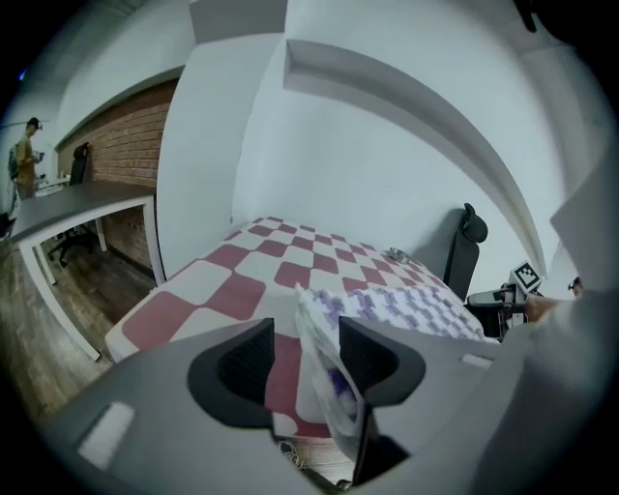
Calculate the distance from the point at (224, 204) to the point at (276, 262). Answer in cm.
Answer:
32.3 centimetres
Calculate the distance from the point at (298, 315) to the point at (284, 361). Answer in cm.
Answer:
6.4 centimetres
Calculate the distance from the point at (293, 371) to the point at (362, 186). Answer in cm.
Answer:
66.2 centimetres
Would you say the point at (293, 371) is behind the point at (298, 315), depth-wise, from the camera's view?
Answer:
no
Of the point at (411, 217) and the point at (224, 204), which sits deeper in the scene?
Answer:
the point at (411, 217)
